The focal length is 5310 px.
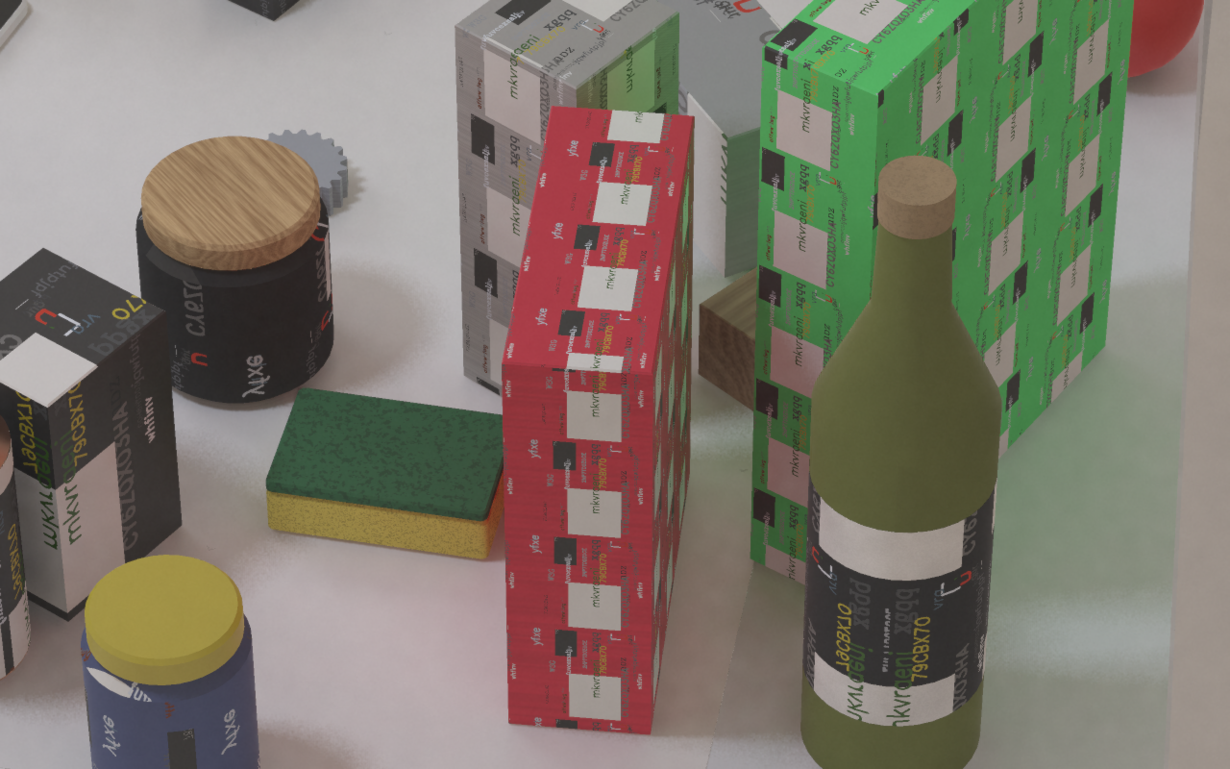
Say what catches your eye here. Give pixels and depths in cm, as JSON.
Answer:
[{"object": "sponge", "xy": [388, 473], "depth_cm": 231.7}, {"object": "jar", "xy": [169, 668], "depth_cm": 213.2}]

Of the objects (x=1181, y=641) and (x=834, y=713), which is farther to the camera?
(x=1181, y=641)

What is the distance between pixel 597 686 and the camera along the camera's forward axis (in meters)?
2.224

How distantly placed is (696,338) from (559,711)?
0.838 ft

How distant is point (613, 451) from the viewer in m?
2.132

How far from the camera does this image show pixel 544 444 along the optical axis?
2134 mm

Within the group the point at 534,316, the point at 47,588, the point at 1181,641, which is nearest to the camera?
the point at 534,316

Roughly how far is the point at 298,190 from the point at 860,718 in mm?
369

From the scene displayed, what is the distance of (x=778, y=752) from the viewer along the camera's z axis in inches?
87.94

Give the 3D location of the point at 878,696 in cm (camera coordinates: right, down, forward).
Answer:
(10.8, 12.8, 217.9)

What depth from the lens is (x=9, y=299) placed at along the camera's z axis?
225.5cm

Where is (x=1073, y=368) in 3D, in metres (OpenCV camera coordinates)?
(0.207, -0.007, 2.400)

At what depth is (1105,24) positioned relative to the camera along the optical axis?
2272mm

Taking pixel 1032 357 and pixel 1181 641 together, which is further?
pixel 1181 641

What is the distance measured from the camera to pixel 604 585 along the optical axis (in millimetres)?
2184

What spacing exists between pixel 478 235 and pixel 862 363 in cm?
30.6

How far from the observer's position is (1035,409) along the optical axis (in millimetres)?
2380

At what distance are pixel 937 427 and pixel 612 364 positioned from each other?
0.431 feet
